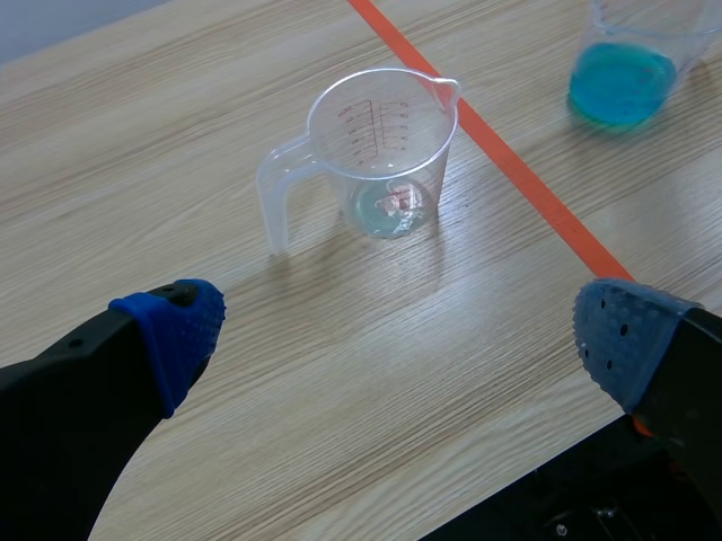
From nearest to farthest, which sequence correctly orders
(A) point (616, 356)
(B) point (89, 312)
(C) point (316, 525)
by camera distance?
1. (A) point (616, 356)
2. (C) point (316, 525)
3. (B) point (89, 312)

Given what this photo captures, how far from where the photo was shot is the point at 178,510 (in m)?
0.260

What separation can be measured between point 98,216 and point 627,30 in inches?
16.62

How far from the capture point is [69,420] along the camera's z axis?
6.7 cm

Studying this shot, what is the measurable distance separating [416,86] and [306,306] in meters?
0.164

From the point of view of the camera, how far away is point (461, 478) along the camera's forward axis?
25.4 centimetres

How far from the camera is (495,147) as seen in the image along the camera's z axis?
360 mm

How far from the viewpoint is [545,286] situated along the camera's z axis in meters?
0.301

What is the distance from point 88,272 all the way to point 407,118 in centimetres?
26.9

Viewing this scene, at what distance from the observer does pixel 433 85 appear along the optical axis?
0.277 metres

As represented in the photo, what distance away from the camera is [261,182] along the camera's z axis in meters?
0.281

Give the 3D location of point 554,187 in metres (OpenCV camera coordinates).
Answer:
(0.145, -0.070, 0.337)

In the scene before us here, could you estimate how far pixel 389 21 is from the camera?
0.449m

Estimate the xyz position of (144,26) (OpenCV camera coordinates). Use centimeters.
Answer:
(-24.3, -28.1, 48.4)

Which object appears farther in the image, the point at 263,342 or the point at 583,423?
the point at 263,342

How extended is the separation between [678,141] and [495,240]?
174 millimetres

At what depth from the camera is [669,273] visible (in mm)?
296

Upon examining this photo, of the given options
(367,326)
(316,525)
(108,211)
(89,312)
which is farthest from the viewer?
(108,211)

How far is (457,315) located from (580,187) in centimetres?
14.3

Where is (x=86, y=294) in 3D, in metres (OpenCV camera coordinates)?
(-0.211, 0.011, 0.333)

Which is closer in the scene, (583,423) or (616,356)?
(616,356)

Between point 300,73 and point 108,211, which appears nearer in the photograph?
point 108,211

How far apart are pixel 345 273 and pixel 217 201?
13.0 cm
